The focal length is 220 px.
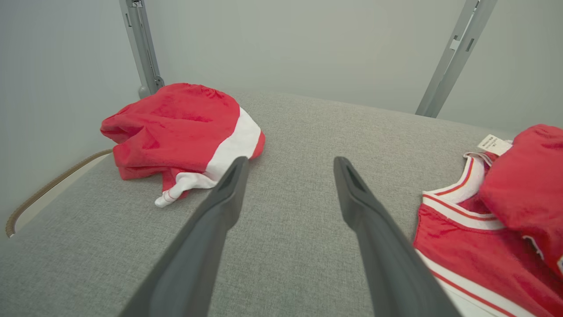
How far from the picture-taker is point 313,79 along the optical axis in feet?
2.374

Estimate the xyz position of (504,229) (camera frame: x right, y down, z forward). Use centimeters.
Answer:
(22.0, 7.5, 19.9)

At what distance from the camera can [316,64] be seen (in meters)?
0.695

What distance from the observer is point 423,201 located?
0.221 m

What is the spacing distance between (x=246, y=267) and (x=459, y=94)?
0.816m

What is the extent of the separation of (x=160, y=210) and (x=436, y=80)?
0.797 m

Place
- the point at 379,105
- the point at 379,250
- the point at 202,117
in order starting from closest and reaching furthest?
the point at 379,250 < the point at 202,117 < the point at 379,105

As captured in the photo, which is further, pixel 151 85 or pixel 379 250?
pixel 151 85

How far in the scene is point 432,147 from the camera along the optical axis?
0.320 m

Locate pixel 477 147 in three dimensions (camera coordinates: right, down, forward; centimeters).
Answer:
(31.6, -0.9, 33.4)

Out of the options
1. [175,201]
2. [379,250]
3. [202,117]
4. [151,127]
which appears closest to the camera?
[379,250]

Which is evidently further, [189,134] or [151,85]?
[151,85]

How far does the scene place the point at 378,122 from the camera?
376 millimetres

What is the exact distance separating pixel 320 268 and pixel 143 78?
0.806 meters

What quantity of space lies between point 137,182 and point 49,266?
3.88 inches

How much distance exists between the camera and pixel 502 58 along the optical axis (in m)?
0.577

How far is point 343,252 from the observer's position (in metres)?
0.185

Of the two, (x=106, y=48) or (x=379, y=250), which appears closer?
(x=379, y=250)

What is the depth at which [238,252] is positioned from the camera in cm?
18.2

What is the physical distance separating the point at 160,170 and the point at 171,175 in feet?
0.042

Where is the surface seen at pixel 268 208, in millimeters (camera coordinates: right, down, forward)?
(-13, 55, 215)

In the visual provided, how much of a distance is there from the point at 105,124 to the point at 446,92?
86.1 centimetres

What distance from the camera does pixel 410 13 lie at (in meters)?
0.568
